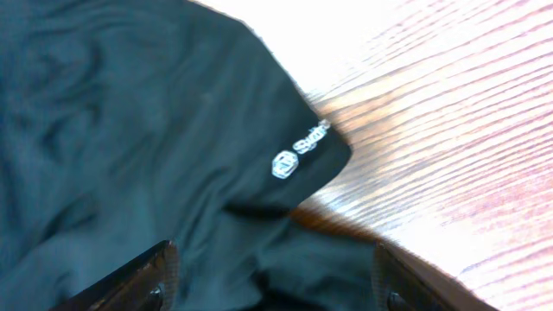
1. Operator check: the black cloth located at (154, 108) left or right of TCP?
left
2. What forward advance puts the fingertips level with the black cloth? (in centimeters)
14
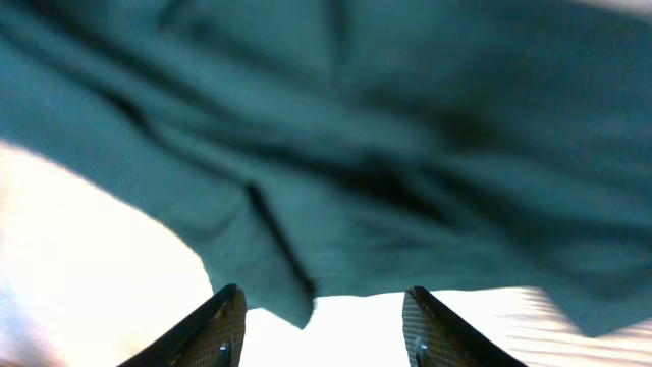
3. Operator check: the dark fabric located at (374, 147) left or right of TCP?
right
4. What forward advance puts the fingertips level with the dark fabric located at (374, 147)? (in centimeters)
8
